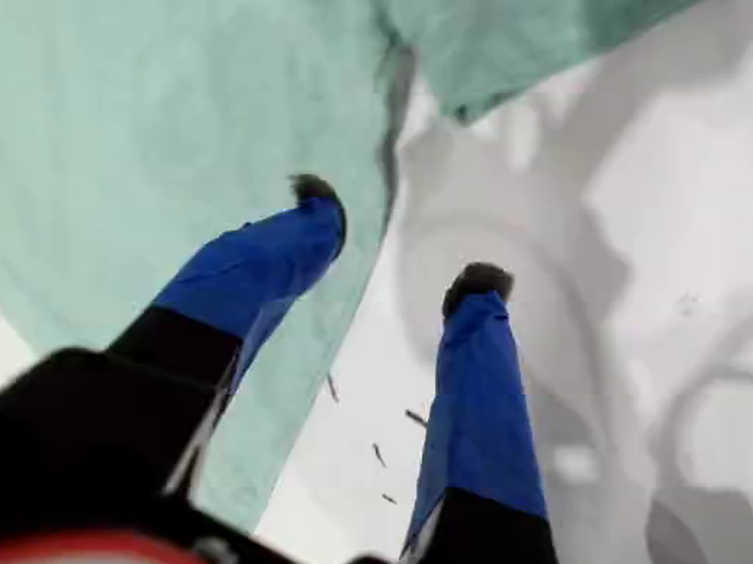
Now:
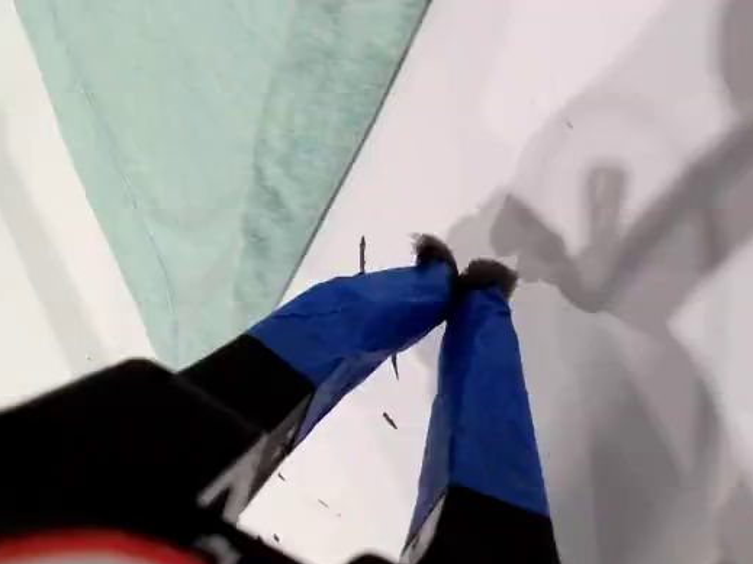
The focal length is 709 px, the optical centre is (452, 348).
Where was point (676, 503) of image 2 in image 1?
[608, 459]
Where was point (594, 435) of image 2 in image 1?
[543, 437]
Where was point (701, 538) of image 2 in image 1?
[630, 474]
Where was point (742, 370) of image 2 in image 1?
[608, 362]
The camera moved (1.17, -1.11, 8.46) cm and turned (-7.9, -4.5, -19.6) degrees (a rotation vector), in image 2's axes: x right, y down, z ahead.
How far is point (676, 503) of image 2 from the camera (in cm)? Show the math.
Same point in image 1: (608, 459)
Lens distortion: small
Corrected for the turn = (608, 459) rotated by (7.9, 4.5, 19.6) degrees = (633, 419)
Shift in y = 419 - 503 = -84 px
Pixels from centre = 419 - 348 = 71 px
Depth = (focal length * move down - pixels from centre * move ahead) / shift = (709 * (-1.11) - 71 * 8.46) / (-84) = (-786.99 - 600.66) / (-84) = -1387.65 / (-84) = 16.5 cm
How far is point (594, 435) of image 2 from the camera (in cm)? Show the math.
Same point in image 1: (543, 437)
Lens distortion: small
Corrected for the turn = (543, 437) rotated by (7.9, 4.5, 19.6) degrees = (579, 376)
Shift in y = 376 - 435 = -59 px
Pixels from centre = 376 - 348 = 28 px
Depth = (focal length * move down - pixels from centre * move ahead) / shift = (709 * (-1.11) - 28 * 8.46) / (-59) = (-786.99 - 236.88) / (-59) = -1023.87 / (-59) = 17.4 cm
